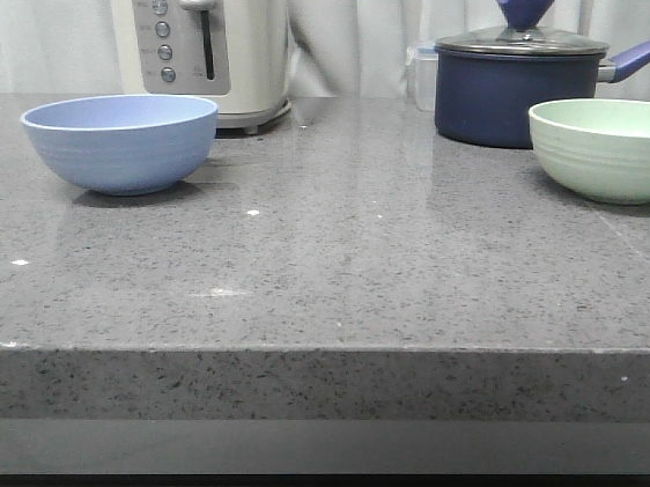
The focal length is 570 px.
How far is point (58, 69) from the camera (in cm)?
81.9
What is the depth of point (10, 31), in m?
0.80
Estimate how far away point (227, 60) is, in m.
0.55
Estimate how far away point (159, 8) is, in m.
0.53
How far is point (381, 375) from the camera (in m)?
0.25
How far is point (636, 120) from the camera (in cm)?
46.1
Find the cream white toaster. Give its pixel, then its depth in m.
(221, 42), 0.542 m
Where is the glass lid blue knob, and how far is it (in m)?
(526, 13), 0.554 m
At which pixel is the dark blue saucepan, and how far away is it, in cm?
(489, 82), 52.8 cm
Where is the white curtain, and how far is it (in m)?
(351, 37), 0.836 m
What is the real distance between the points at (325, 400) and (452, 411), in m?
0.06
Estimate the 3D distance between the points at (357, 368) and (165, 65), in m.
0.43
